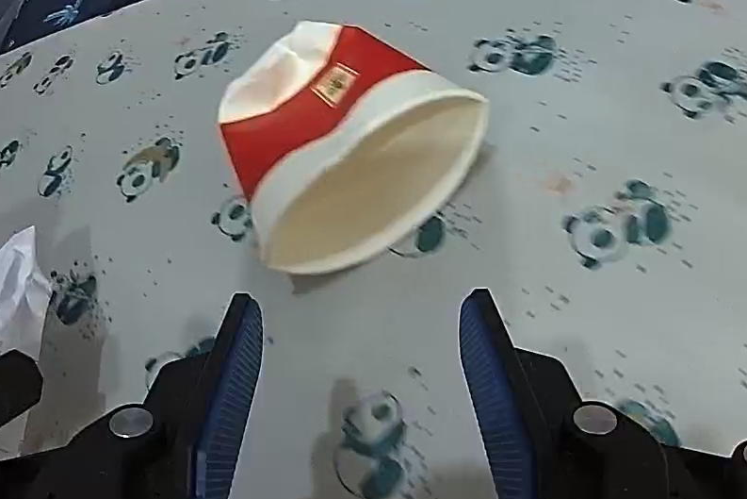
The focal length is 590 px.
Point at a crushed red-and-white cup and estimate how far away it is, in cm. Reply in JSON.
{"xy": [348, 142], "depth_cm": 17.1}
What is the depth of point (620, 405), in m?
0.142
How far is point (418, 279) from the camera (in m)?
0.187
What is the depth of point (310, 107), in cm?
19.8
